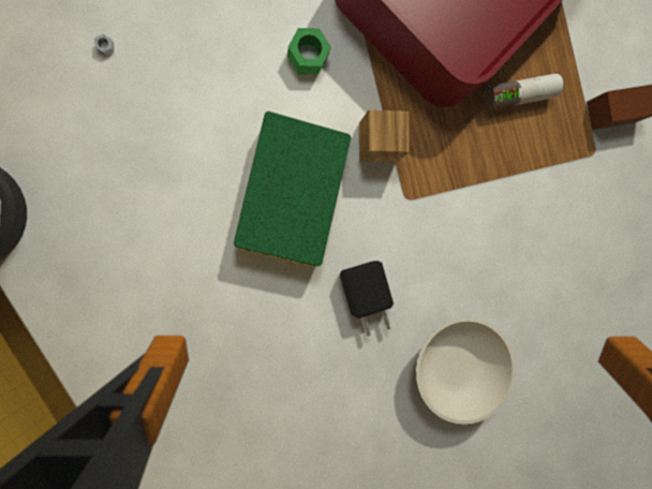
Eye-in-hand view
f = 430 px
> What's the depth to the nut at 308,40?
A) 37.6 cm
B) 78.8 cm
A
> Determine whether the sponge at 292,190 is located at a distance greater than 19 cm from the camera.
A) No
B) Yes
B
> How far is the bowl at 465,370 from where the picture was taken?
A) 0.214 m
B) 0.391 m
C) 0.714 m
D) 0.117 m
B
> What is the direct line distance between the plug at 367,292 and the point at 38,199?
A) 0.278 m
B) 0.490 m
A
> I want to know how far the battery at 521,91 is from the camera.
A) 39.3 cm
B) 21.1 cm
A
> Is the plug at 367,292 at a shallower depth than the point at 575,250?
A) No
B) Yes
B
